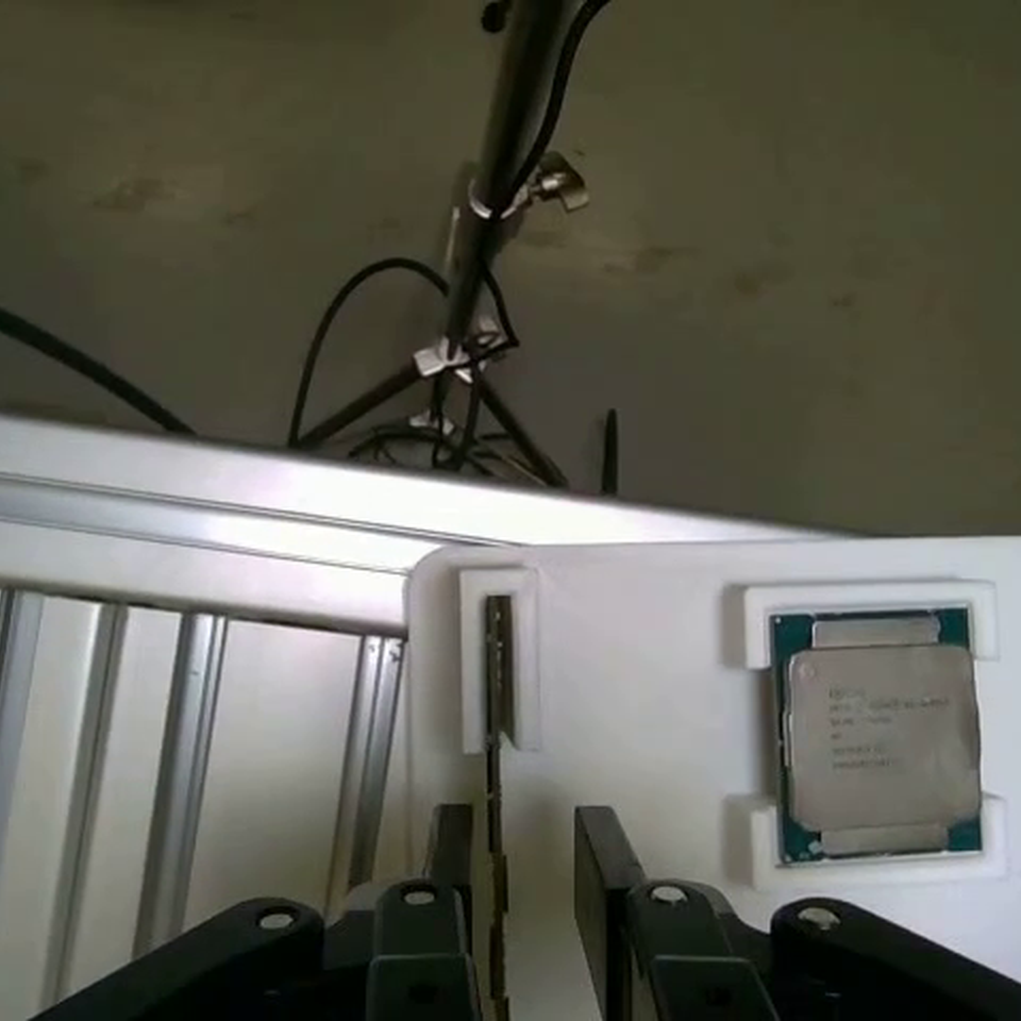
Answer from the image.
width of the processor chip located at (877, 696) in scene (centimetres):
4
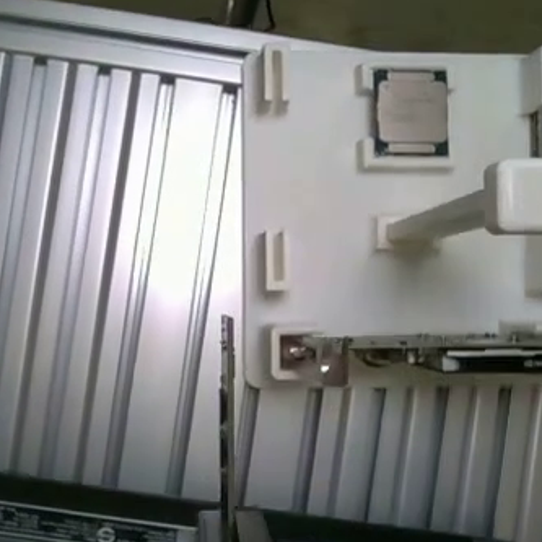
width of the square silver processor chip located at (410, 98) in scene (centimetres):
4
